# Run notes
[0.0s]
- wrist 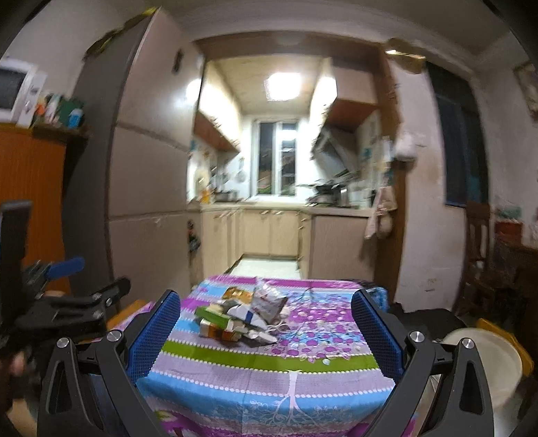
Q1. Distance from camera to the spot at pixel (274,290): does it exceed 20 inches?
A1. No

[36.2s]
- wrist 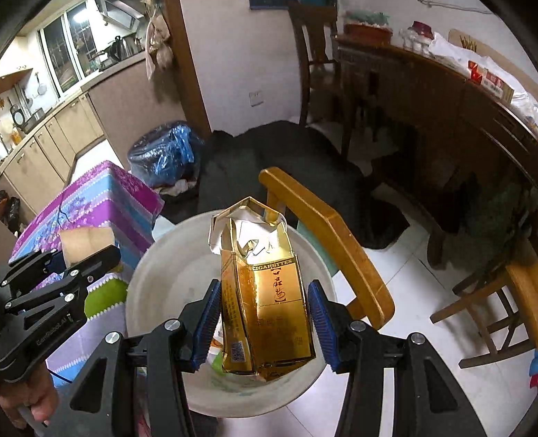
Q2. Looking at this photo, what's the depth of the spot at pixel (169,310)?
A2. 11.1 inches

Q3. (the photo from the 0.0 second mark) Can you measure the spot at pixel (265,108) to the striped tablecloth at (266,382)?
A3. 135.8 inches

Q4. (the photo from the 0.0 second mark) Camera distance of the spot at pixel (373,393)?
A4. 8.9 inches

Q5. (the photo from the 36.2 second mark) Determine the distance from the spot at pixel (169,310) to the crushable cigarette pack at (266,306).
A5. 9.8 inches

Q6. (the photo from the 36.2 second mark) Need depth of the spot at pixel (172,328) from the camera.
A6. 2.7 inches

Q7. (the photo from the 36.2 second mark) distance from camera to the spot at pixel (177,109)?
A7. 44.5 inches

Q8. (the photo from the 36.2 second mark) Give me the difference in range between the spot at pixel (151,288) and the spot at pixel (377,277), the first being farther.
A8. 1.4 inches

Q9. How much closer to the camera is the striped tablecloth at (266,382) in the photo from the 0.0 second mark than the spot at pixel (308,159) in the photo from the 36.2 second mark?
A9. 26.2 inches

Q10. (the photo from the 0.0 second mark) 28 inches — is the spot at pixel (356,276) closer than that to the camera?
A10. No

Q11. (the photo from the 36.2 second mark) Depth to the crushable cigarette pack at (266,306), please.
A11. 4.2 inches

